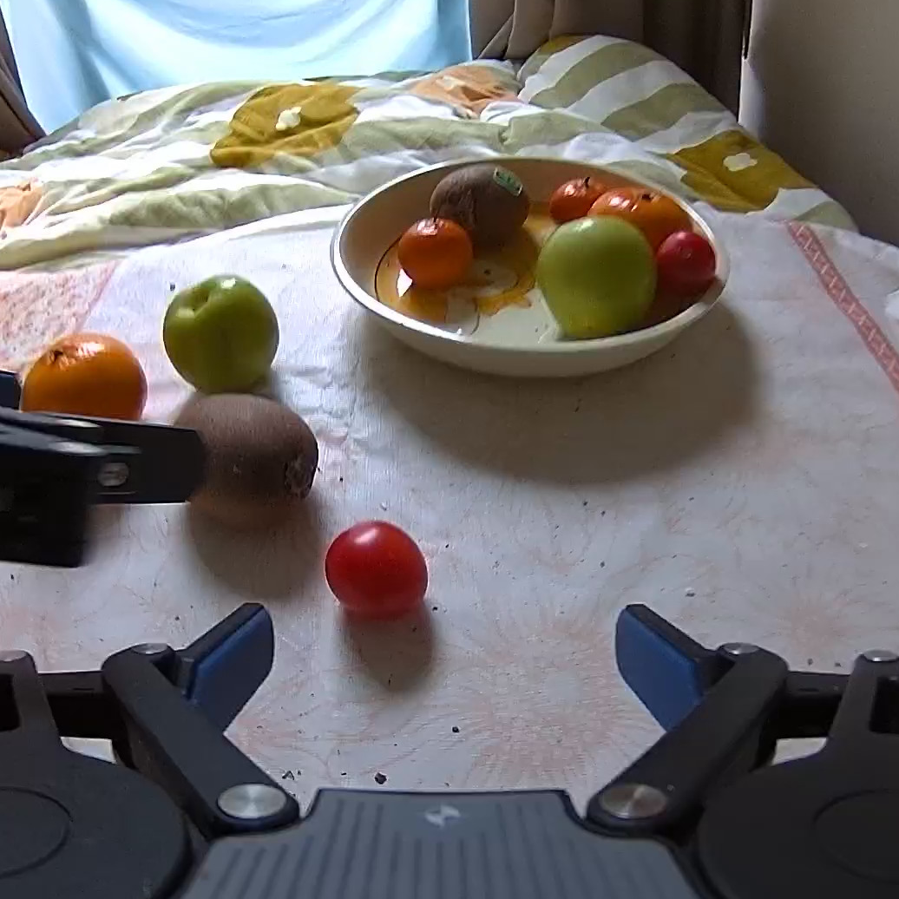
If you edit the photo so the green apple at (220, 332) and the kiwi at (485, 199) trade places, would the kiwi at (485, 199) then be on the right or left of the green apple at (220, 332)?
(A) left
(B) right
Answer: (A)
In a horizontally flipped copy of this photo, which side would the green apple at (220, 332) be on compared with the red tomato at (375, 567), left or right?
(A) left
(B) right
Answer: (B)
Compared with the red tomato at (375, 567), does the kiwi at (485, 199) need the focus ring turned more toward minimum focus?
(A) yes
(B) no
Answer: (B)
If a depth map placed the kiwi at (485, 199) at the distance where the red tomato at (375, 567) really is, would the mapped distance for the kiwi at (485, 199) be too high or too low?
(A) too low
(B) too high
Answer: (A)
